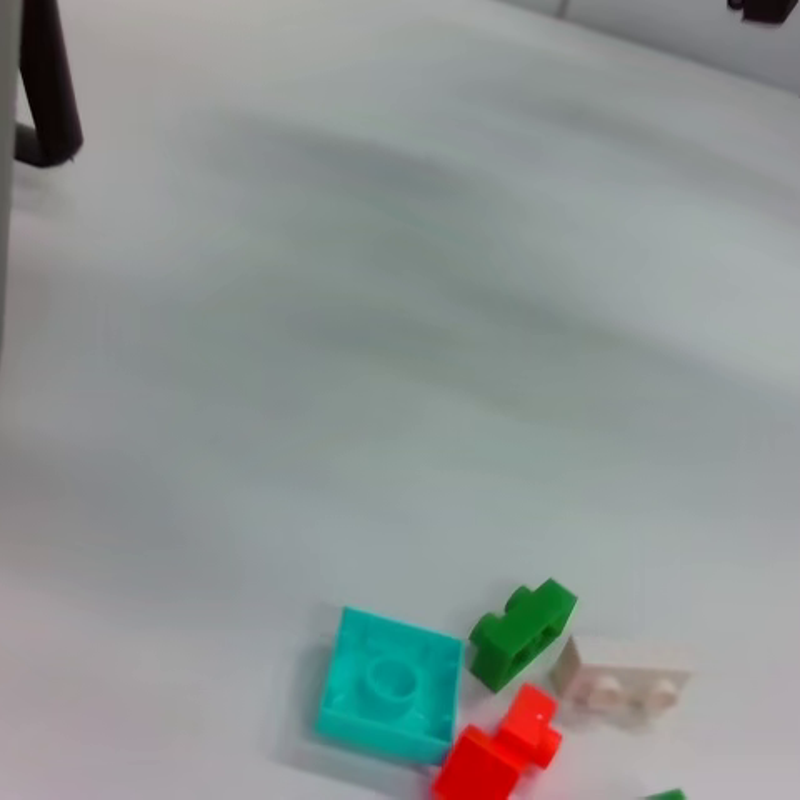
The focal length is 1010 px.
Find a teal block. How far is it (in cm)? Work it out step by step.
Location: (392, 687)
Edge pixels: (378, 753), (409, 625)
Apparent size = sqrt((409 - 378)**2 + (753 - 625)**2) = 132 px
Actual size ~ 3.3 cm
Distance from the camera = focal length * actual size / apparent size = 1010 * 3.3 / 132 = 25.2 cm
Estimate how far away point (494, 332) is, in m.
0.385
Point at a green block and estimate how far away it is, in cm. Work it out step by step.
Location: (510, 640)
Edge pixels: (471, 671), (564, 587)
Apparent size = sqrt((564 - 471)**2 + (671 - 587)**2) = 125 px
Actual size ~ 3.4 cm
Distance from the camera = focal length * actual size / apparent size = 1010 * 3.4 / 125 = 27.5 cm
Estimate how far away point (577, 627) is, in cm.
28.1
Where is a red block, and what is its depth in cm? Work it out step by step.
Location: (525, 734)
Edge pixels: (509, 711), (560, 742)
Apparent size = sqrt((560 - 509)**2 + (742 - 711)**2) = 60 px
Actual size ~ 1.4 cm
Distance from the camera = focal length * actual size / apparent size = 1010 * 1.4 / 60 = 23.6 cm
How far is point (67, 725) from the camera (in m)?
0.225
